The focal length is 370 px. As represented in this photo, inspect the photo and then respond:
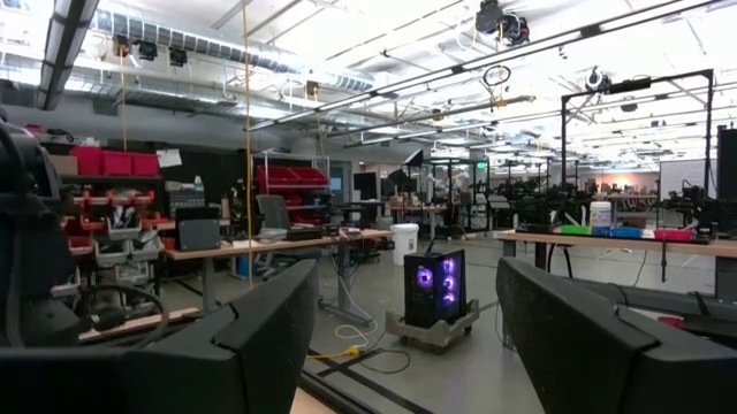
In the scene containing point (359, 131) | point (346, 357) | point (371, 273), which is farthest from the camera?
point (359, 131)

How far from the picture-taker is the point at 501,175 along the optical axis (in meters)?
4.75

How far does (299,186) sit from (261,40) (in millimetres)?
1518

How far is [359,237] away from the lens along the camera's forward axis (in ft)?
9.05

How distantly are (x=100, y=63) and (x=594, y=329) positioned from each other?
4.46 meters

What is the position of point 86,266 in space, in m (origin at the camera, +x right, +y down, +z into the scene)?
(-1.265, 0.258, 1.647)

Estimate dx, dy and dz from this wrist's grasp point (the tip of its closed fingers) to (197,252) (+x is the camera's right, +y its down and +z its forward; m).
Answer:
(-0.910, 0.211, 1.826)

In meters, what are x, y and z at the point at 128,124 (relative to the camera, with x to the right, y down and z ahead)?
(-2.762, -0.960, 4.222)

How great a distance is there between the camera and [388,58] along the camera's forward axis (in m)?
3.97

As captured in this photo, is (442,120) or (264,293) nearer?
(264,293)

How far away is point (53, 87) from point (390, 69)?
3.40 m

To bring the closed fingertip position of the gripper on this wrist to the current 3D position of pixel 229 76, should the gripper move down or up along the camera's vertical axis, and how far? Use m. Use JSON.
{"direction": "up", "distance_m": 1.502}

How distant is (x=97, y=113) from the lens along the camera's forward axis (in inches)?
162.58

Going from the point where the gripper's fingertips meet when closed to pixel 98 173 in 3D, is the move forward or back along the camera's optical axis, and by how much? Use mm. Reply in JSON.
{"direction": "forward", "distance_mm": 1645}

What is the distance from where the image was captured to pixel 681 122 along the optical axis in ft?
12.55

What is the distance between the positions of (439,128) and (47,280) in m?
4.83

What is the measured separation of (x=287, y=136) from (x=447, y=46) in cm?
227.7

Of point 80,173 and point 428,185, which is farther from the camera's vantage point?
point 428,185

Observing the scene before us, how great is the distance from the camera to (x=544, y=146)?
4.67 meters

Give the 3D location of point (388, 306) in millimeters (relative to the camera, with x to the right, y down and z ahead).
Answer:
(156, 806, 3061)

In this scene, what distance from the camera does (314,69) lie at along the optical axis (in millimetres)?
3932

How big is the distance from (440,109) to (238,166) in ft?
8.66

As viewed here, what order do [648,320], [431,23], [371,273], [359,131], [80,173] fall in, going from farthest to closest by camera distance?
[359,131] > [371,273] > [431,23] > [80,173] > [648,320]

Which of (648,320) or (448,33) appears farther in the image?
(448,33)

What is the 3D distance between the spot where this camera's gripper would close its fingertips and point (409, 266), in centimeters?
241.8

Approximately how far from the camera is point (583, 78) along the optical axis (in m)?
4.22

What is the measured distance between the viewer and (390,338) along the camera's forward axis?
246.2 centimetres
